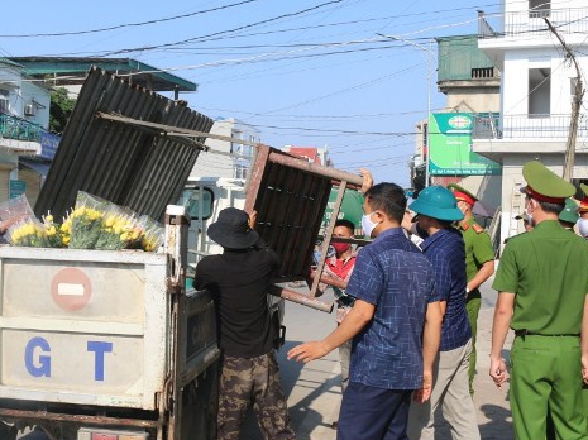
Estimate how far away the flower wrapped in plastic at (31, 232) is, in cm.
480.1
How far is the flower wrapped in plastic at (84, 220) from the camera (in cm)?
475.4
